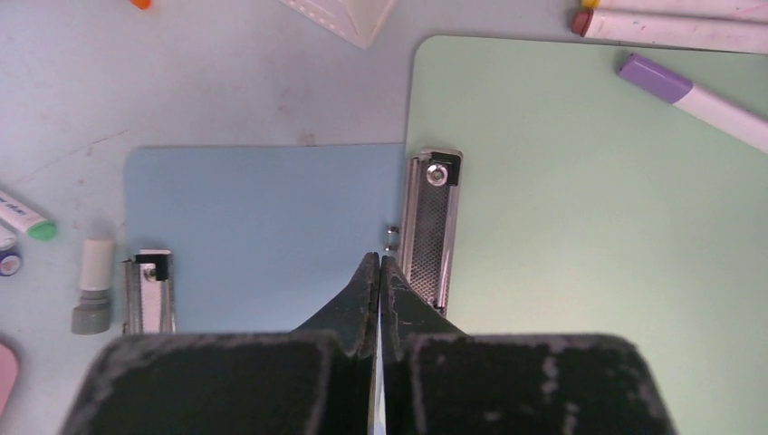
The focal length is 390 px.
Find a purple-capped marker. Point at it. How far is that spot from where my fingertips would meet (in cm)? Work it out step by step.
Where the fingertips would meet: pixel (381, 265), depth ≈ 14.9 cm
Purple-capped marker: pixel (641, 72), depth ≈ 18.9 cm
Forward = object depth − fingertip depth = 18.9 − 14.9 = 4.0 cm
Right of the fingertips ≈ 12.7 cm
Down from the fingertips ≈ -9.0 cm
Straight-line distance = √(forward² + right² + down²) = √(4.0² + 12.7² + (-9.0)²) = 16.1 cm
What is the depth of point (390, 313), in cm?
9.1
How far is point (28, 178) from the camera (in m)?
0.240
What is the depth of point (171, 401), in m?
0.031
